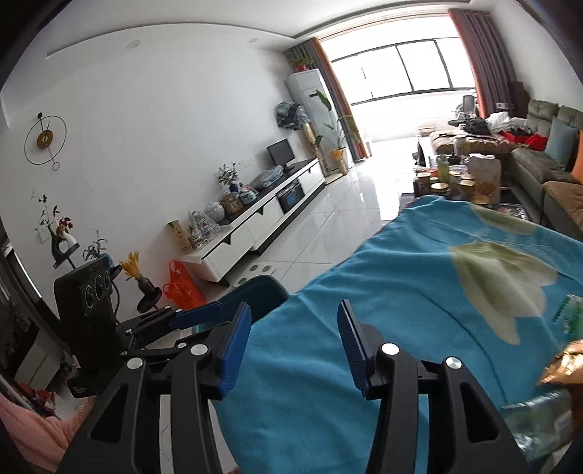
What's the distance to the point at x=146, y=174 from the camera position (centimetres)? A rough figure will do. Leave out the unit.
142
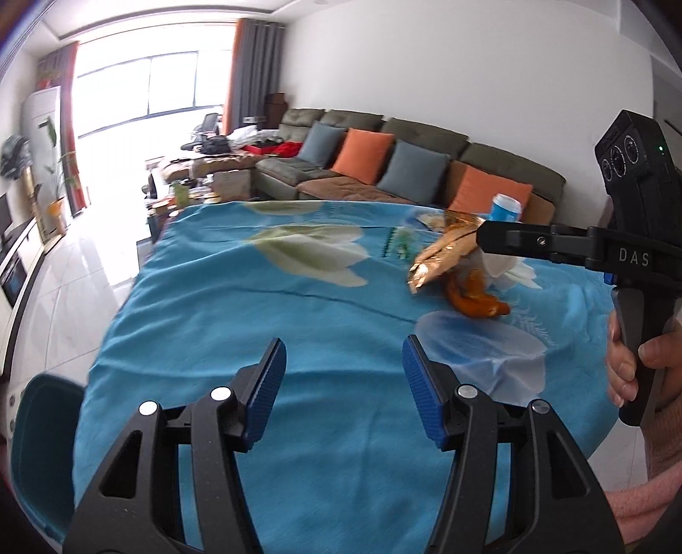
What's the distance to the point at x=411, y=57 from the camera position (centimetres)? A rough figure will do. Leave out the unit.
155
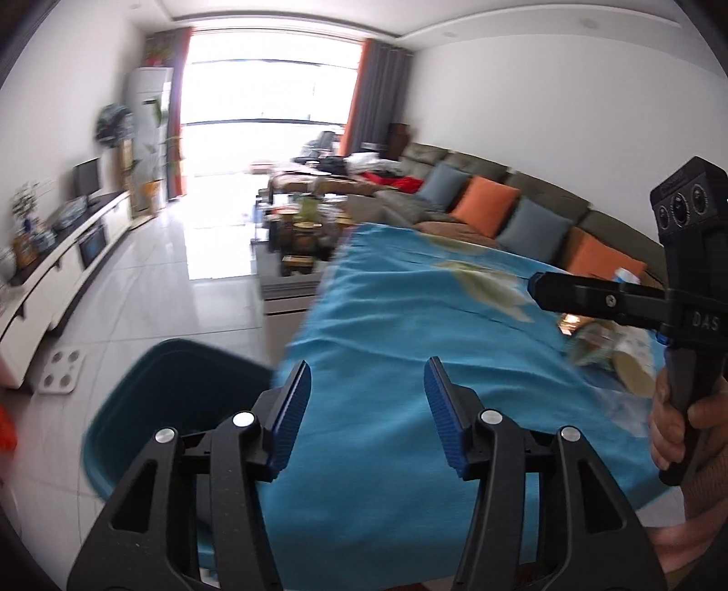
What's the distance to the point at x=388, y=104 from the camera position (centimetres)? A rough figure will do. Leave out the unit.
316
